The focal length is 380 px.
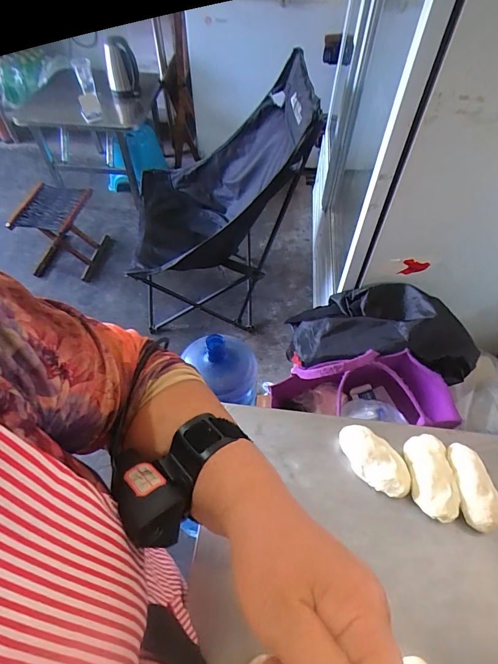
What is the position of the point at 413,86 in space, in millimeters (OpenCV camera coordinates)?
(279, -416, 637)

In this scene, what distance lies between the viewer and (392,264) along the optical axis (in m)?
0.938

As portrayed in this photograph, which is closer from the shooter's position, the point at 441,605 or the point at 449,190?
the point at 441,605

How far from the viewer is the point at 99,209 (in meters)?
1.971

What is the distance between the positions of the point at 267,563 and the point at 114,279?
1.739 meters

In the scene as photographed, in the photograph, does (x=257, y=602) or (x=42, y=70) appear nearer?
(x=257, y=602)

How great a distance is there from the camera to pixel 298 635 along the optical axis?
16.2 cm

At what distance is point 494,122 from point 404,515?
2.192ft

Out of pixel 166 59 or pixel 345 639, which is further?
pixel 166 59

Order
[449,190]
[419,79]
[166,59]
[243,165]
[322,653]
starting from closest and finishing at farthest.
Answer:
[322,653] → [419,79] → [449,190] → [243,165] → [166,59]

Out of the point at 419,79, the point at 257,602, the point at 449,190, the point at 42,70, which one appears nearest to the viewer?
the point at 257,602

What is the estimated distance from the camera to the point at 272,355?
1.551 metres

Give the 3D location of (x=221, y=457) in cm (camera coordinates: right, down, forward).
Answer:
(-1.8, 8.3, 24.7)

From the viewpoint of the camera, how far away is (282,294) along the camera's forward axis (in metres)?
1.806

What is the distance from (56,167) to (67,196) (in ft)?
1.516

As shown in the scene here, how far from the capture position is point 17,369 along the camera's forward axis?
21.4 cm

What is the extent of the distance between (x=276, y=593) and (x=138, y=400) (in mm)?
178

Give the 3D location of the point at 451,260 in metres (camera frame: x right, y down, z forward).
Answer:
(0.487, -0.172, 0.904)

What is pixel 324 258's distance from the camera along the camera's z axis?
168.3cm

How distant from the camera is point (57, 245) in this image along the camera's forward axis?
1.653 meters

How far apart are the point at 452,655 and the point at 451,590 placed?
58 mm

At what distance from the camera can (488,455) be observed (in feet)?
1.678

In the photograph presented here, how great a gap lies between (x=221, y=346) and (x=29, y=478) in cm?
89.2
